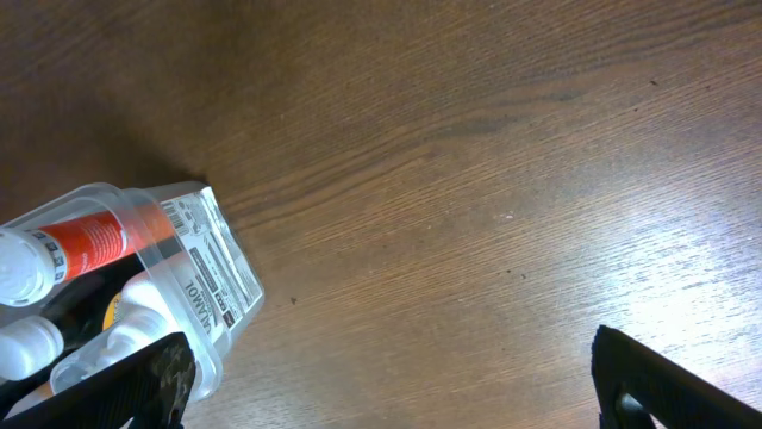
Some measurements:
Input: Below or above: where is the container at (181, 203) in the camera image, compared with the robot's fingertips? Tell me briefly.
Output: In the camera image, the container at (181, 203) is above the robot's fingertips.
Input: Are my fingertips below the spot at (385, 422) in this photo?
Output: No.
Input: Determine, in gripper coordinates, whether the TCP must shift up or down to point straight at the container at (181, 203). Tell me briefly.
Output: Move down.
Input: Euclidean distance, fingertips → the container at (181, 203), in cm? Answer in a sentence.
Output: The separation between the fingertips and the container at (181, 203) measures 20.8 centimetres.
